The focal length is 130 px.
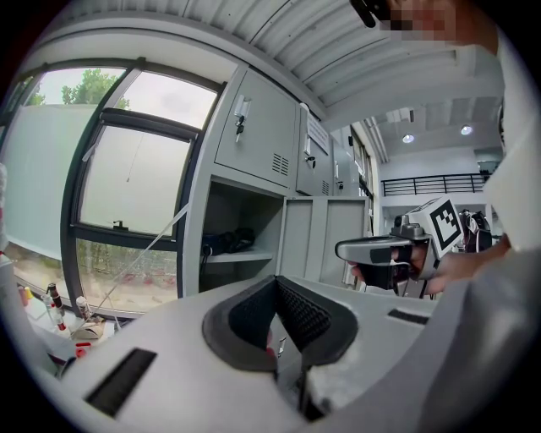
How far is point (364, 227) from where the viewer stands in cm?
28.9

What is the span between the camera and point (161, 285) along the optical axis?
794 millimetres

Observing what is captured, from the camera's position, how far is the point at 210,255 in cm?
32.0

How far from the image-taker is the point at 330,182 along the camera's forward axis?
2.033ft

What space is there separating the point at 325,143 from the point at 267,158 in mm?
414

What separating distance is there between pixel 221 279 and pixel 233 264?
5.17 inches

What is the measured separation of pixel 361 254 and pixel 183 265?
35.4 centimetres

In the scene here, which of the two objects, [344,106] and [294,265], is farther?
[344,106]

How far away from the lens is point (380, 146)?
413.1 cm

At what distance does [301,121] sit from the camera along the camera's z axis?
1.589 feet

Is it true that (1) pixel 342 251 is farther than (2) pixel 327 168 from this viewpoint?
No

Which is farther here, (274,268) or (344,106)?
(344,106)

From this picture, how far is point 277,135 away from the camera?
0.405 m

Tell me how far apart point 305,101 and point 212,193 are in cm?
149.3

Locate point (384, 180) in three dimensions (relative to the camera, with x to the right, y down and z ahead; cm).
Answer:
(523.2, -159.5, 470.7)

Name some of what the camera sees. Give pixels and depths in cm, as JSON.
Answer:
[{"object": "dark folded umbrella", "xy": [226, 240], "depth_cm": 37.7}]

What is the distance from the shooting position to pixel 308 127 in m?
0.494

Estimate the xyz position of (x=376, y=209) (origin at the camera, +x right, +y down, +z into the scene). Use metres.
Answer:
(4.431, -0.229, 4.514)
